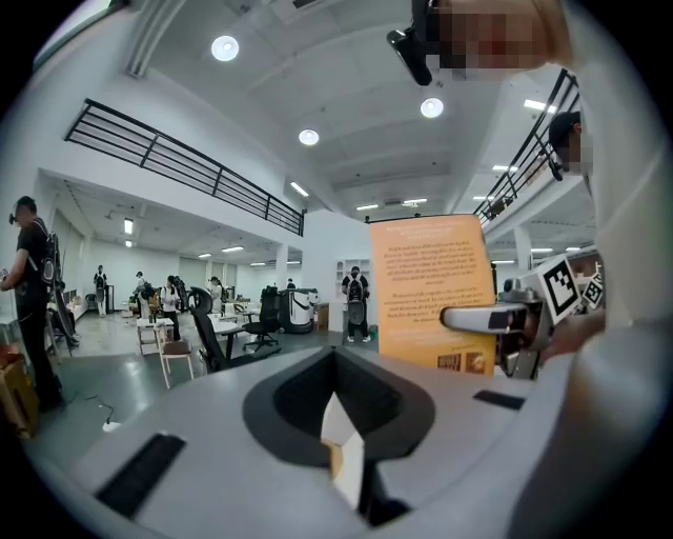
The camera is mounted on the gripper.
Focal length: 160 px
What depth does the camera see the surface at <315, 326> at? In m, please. 4.02
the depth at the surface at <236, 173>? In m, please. 3.00
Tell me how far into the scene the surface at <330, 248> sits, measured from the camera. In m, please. 4.67
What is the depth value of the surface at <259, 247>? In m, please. 5.32
